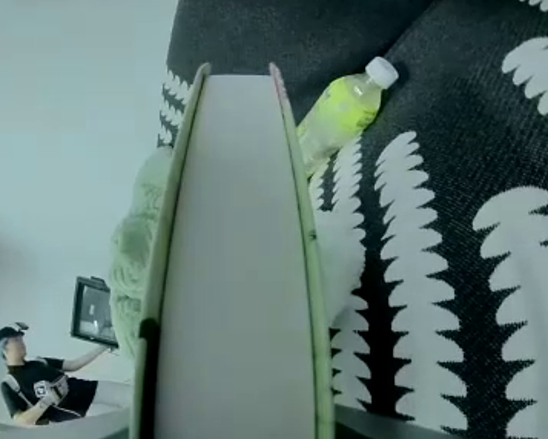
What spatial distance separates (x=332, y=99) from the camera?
269mm

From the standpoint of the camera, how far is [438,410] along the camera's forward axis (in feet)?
0.27

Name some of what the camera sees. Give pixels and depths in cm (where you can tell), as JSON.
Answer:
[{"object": "yellow-green bottle", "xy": [343, 112], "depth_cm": 27.1}, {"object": "throw", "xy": [510, 272]}]

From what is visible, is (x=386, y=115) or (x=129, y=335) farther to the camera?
(x=129, y=335)

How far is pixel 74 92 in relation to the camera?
0.44 meters

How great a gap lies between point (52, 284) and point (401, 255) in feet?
8.27

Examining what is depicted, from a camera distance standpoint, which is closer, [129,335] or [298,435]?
[298,435]

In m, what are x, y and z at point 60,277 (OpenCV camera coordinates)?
(-1.934, 0.421, 1.547)

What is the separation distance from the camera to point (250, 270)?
6.2 centimetres

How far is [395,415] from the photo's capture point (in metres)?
0.10

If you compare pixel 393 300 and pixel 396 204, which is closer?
pixel 393 300

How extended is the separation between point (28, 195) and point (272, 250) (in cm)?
138.5

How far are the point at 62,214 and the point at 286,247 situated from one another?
1.37m

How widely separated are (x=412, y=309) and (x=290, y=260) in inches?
4.39

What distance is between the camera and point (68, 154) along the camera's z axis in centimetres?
60.2

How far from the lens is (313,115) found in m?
0.30

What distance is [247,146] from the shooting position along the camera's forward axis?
9.1 centimetres

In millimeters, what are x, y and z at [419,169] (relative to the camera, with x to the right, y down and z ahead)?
(111, -42, 172)
